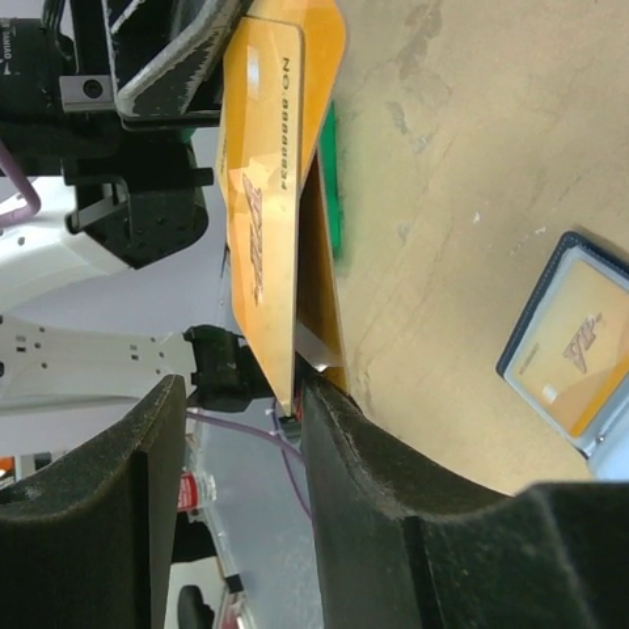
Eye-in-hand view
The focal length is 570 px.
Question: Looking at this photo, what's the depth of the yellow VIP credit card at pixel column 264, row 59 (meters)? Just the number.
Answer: 0.115

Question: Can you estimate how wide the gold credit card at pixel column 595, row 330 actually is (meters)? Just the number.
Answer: 0.055

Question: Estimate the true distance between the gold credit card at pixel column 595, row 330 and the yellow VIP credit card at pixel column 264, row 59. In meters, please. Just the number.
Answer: 0.257

